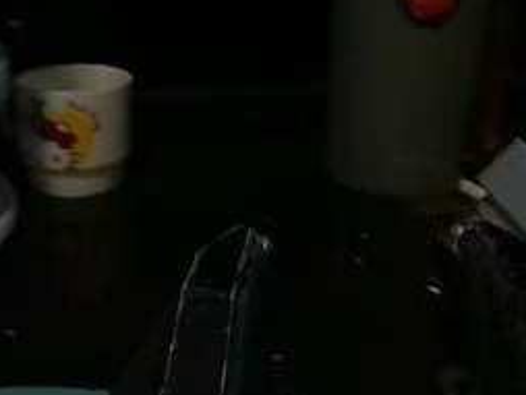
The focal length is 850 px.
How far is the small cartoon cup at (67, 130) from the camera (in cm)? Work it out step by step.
Physical size ≈ 7.6 cm
Opposite edges: (17, 130), (127, 130)
Apparent size = 127 - 17 = 110 px
Depth = focal length × physical size / apparent size = 850 × 7.6 / 110 = 58.7 cm
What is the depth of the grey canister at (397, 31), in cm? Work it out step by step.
Physical size ≈ 11.5 cm
Opposite edges: (331, 28), (484, 37)
Apparent size = √((484 - 331)² + (37 - 28)²) = 153 px
Depth = focal length × physical size / apparent size = 850 × 11.5 / 153 = 63.9 cm
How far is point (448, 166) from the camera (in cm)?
65.4
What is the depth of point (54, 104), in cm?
58.6
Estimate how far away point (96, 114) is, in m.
0.60
